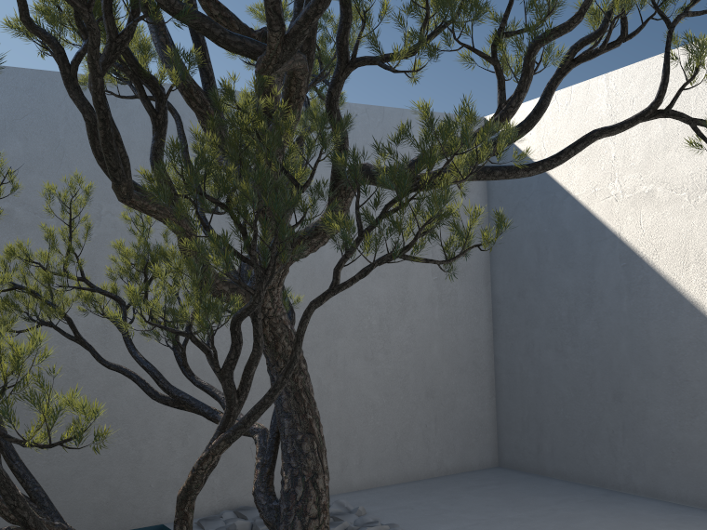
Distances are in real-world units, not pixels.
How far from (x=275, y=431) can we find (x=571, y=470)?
384 centimetres

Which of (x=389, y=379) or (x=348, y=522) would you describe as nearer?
(x=348, y=522)

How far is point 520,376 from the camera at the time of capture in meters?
6.17

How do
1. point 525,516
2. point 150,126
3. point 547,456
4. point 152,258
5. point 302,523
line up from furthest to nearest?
point 547,456 > point 150,126 > point 525,516 > point 152,258 > point 302,523

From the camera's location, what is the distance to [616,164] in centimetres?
539

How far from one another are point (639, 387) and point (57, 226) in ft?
12.2

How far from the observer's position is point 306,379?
7.92 ft

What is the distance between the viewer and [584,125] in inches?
222

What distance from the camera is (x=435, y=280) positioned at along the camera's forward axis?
20.4 feet

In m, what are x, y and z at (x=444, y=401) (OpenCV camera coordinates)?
(0.69, 1.03, 6.17)

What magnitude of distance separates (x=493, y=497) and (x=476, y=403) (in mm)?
1106

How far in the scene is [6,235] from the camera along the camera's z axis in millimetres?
4735

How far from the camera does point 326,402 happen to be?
567 centimetres

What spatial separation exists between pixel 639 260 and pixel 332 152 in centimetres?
393

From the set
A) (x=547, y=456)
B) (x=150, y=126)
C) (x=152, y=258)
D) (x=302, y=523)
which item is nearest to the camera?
(x=302, y=523)

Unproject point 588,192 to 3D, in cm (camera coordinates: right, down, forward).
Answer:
(159, -49, 560)

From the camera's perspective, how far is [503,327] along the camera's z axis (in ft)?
20.8

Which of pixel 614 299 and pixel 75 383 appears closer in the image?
pixel 75 383

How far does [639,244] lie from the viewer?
5215mm

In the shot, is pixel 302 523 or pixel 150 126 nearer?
pixel 302 523

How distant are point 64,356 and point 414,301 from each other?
251 cm

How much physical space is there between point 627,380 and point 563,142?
67.5 inches

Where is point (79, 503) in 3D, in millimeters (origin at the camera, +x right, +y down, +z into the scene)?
(-1624, 1412, 4802)
